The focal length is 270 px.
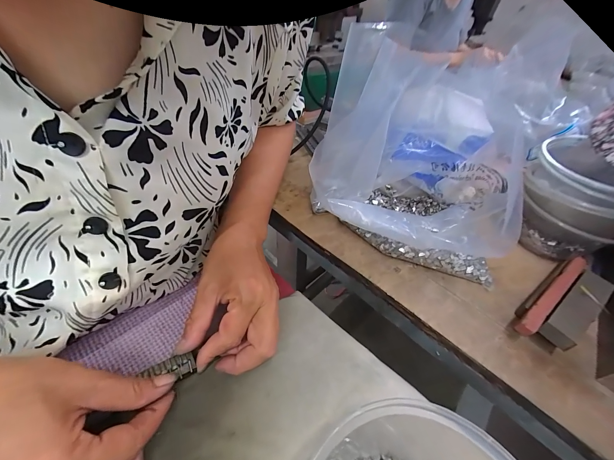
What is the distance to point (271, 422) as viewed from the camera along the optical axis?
0.198 meters

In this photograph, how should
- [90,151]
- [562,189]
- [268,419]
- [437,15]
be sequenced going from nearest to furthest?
[90,151], [268,419], [562,189], [437,15]

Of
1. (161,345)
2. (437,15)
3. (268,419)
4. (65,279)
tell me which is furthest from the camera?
(437,15)

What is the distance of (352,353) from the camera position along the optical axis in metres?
0.248

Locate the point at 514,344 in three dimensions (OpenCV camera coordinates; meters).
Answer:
(0.189, 0.104, 0.243)

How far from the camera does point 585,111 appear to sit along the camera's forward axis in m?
0.343

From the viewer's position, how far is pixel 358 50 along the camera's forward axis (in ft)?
0.784

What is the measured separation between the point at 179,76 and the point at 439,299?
285 mm

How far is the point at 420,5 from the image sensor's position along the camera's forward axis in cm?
81.9

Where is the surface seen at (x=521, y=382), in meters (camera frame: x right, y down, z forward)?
(0.176, 0.125, 0.219)

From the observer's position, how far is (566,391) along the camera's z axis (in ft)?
0.712

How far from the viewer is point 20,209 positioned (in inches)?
5.80

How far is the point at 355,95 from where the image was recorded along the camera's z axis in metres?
0.251

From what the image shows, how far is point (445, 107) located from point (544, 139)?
0.118m

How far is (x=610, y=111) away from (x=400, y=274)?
1.025 feet

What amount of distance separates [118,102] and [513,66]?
42.7 centimetres

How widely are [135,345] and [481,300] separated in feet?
1.089

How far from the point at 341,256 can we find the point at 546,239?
0.246 meters

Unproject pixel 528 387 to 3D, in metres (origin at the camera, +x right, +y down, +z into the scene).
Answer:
(0.180, 0.128, 0.216)

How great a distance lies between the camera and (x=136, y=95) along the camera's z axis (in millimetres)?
147

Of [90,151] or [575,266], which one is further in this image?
[575,266]

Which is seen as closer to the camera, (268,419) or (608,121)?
(268,419)

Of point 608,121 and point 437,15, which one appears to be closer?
point 608,121
